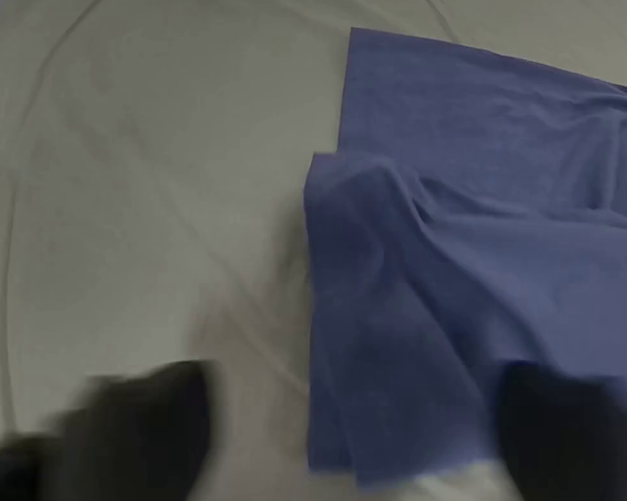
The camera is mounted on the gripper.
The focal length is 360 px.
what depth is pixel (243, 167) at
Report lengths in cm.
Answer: 22.0
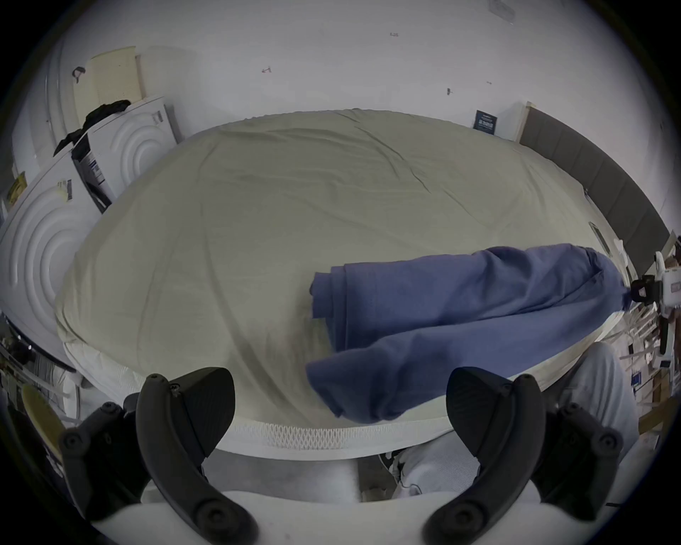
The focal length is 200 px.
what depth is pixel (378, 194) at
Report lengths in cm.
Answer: 28.5
